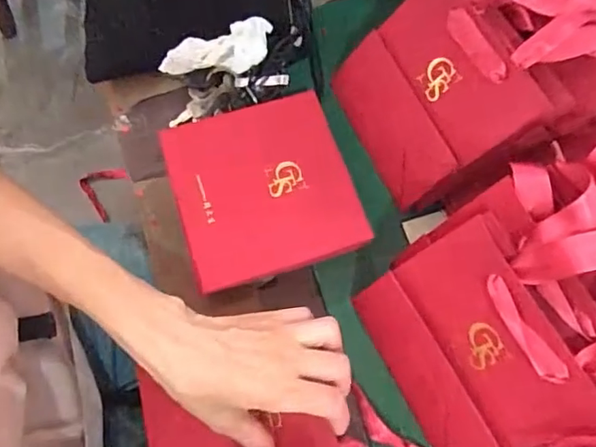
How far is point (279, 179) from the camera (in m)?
0.425
